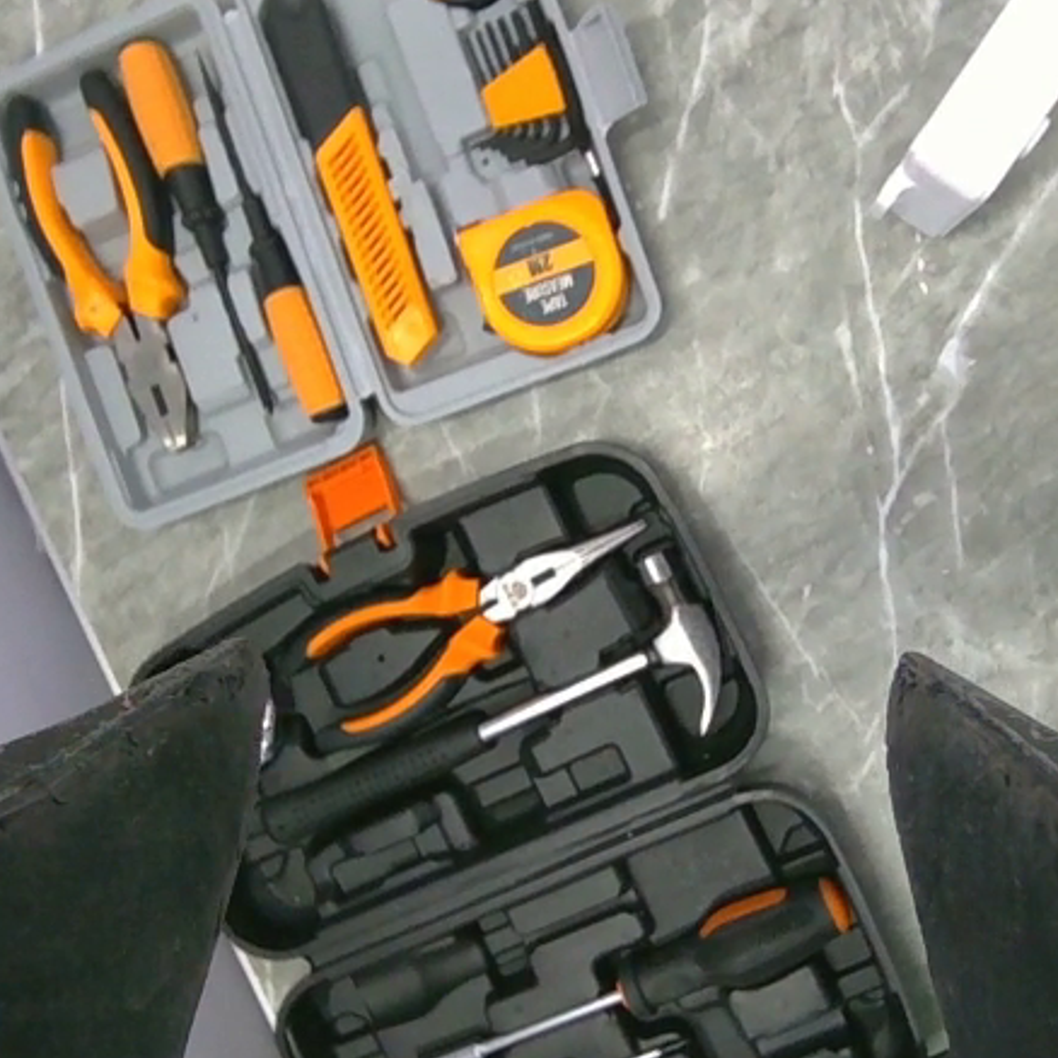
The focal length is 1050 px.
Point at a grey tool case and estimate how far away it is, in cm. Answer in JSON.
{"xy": [460, 182], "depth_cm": 41.9}
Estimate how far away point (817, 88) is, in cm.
41.4
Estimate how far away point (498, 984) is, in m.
0.443
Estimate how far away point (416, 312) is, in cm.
41.9
